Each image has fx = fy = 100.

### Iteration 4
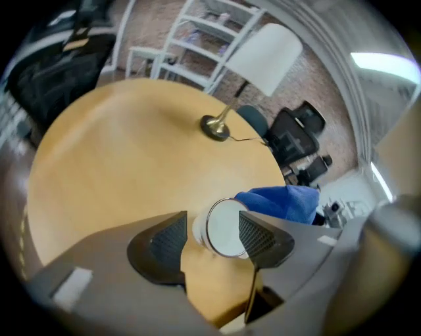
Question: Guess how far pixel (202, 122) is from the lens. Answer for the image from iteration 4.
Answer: In camera coordinates, pixel (202, 122) has a depth of 0.334 m.

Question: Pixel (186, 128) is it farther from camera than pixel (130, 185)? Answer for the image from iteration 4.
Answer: yes


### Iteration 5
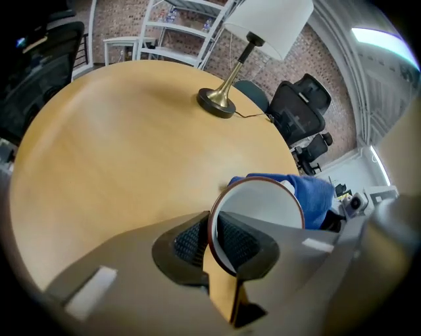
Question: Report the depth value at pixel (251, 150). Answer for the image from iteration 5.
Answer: Pixel (251, 150) lies at roughly 0.261 m from the camera.


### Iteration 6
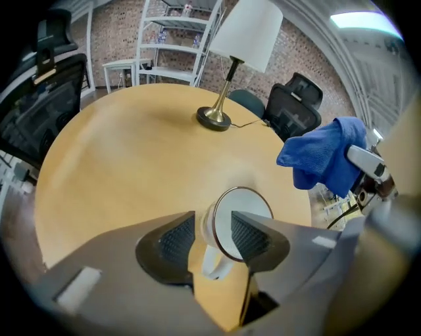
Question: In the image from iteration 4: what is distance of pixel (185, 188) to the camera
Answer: The depth of pixel (185, 188) is 0.211 m.

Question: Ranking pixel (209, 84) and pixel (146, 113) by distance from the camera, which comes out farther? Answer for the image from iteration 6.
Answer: In terms of distance to the camera, between pixel (209, 84) and pixel (146, 113) the larger belongs to pixel (209, 84).


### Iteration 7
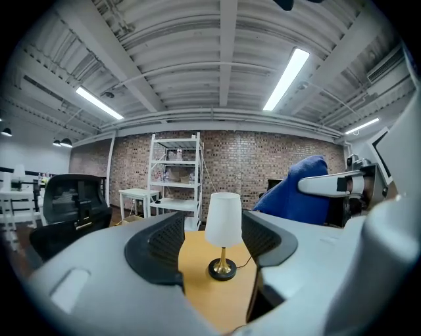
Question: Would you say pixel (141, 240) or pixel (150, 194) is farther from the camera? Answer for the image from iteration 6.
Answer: Between pixel (141, 240) and pixel (150, 194), the one lying at greater depth is pixel (150, 194).

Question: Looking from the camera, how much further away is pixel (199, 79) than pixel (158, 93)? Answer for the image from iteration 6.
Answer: Pixel (199, 79) is more remote from the camera than pixel (158, 93) by 1.200 m.

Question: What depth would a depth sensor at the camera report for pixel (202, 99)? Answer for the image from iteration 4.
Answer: Pixel (202, 99) appears at a camera distance of 0.508 m.

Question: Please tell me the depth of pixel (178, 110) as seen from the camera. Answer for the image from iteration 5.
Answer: The z-distance from the camera to pixel (178, 110) is 0.207 m.

